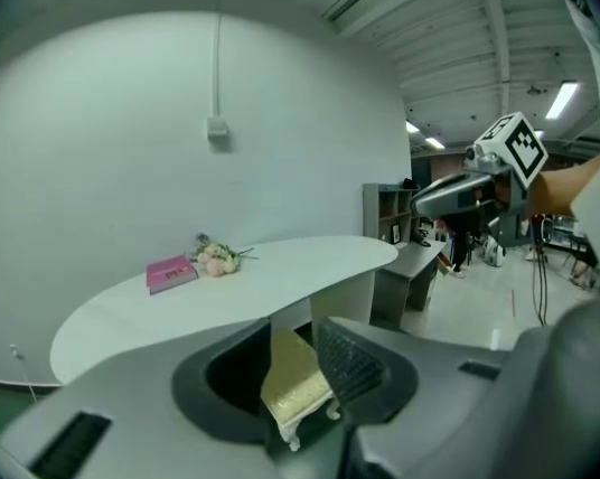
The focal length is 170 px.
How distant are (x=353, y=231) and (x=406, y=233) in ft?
2.623

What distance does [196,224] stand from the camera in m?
0.671

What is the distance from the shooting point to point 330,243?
0.777 m

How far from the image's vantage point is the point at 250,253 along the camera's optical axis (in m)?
0.711

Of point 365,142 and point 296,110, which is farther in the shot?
point 365,142

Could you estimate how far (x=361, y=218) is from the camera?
127.4 centimetres

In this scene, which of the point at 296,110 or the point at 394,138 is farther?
the point at 394,138

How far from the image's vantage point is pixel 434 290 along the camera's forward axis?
1896 mm

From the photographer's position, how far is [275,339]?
642 millimetres

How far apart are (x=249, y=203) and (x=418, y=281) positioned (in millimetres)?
1798

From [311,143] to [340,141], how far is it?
0.258 metres

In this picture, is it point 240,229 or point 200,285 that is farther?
point 240,229

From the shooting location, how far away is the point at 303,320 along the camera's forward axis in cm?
113.6

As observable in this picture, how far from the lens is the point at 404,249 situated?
4.861ft

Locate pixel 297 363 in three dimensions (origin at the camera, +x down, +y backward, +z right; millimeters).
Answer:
(437, -521, -8)

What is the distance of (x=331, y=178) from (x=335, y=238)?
0.439m

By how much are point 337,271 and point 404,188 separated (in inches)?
62.71

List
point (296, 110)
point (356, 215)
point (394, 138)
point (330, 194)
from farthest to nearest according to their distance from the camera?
point (394, 138)
point (356, 215)
point (330, 194)
point (296, 110)

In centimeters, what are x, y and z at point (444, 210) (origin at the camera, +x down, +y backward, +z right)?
(-3.1, -15.6, 16.3)

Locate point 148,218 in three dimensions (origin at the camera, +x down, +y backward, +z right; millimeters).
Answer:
(-83, -551, -625)

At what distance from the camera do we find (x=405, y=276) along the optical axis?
1.033 m

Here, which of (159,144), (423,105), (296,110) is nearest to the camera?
(159,144)

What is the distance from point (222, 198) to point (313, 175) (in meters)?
0.540
